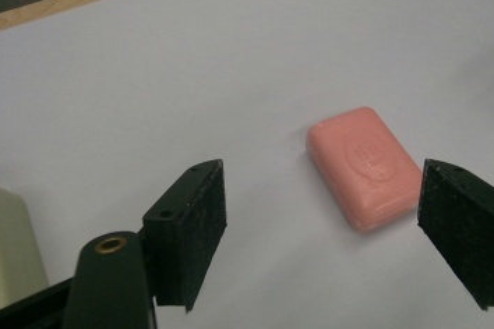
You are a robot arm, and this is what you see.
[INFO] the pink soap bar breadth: 5.3 centimetres
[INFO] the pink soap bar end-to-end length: 7.6 centimetres
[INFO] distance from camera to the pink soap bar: 18.6 centimetres
